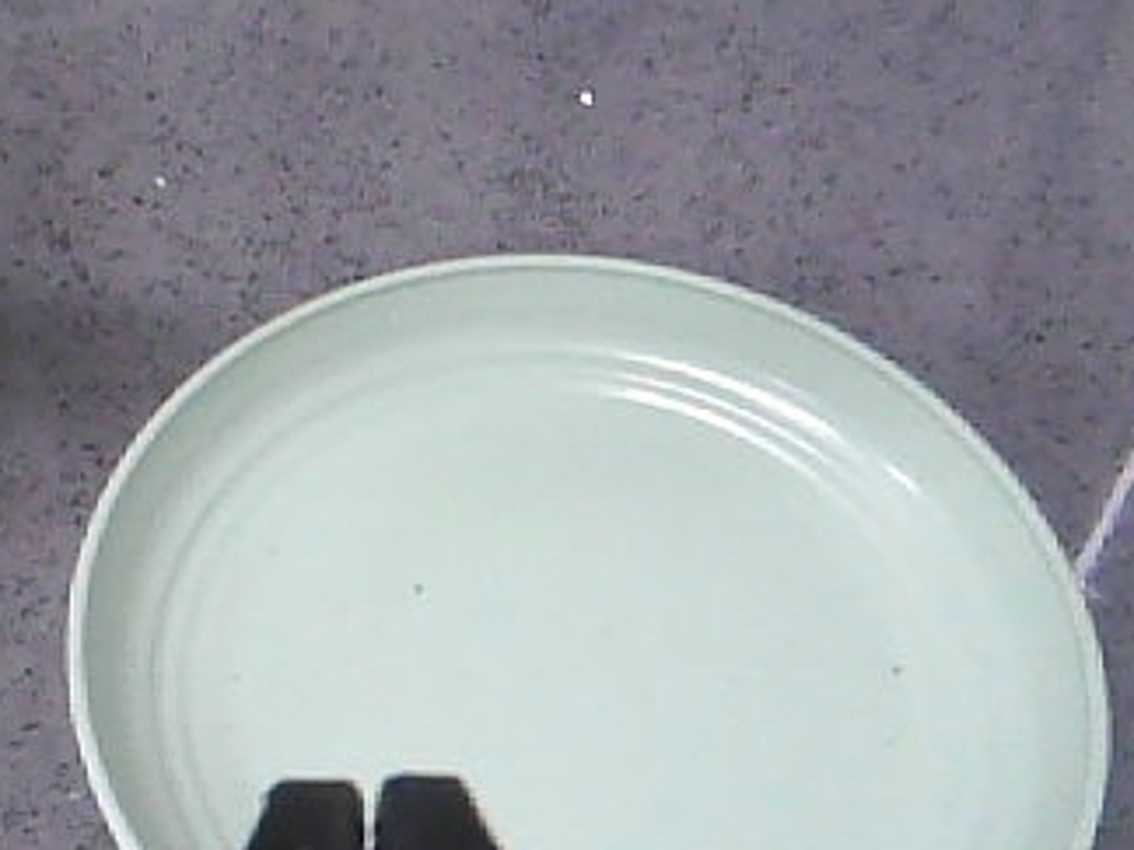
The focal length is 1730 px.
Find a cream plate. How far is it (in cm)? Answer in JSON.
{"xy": [603, 543], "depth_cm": 37.2}
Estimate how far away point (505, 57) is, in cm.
49.2
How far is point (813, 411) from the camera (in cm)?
38.1
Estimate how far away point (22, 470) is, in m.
0.393
